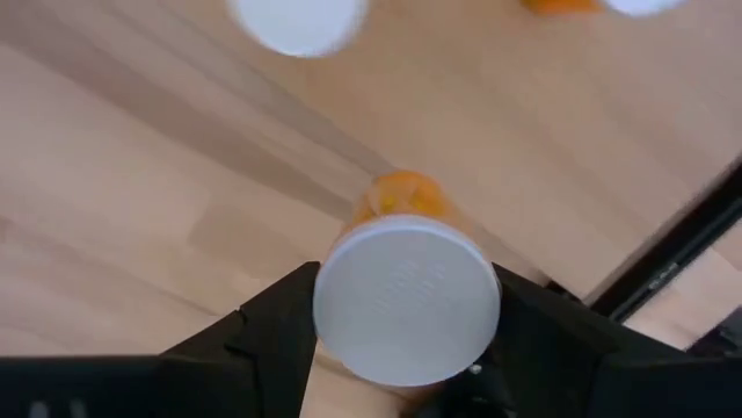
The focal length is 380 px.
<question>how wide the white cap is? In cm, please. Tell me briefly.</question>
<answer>About 4.4 centimeters across.</answer>
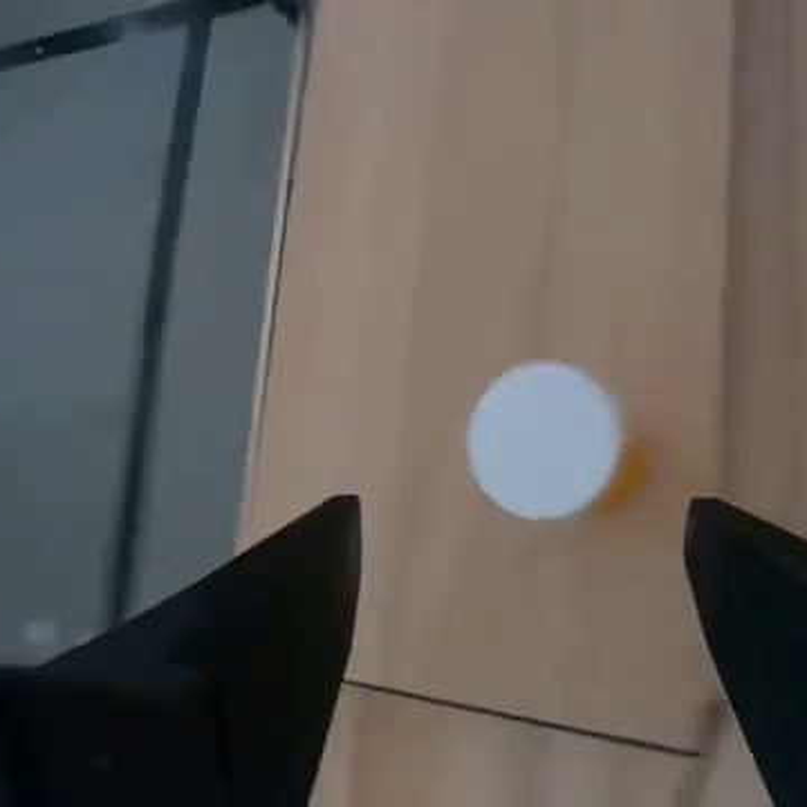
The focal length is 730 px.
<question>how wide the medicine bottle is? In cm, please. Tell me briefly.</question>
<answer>About 4.7 centimeters across.</answer>
